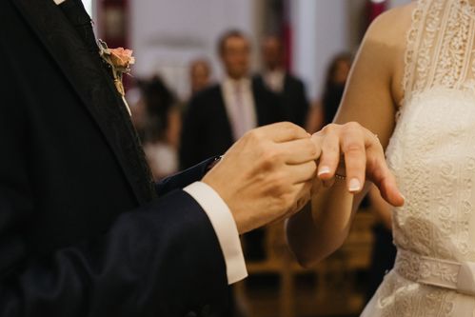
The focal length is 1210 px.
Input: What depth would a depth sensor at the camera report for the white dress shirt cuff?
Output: about 1.187 m
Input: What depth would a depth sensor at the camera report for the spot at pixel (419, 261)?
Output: about 1.572 m
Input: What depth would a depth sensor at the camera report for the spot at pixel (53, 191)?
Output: about 1.162 m
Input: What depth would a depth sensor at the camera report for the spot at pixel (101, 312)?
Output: about 1.127 m
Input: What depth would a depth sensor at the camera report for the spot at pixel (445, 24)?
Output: about 1.606 m
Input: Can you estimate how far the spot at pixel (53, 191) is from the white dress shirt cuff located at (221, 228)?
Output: about 0.165 m
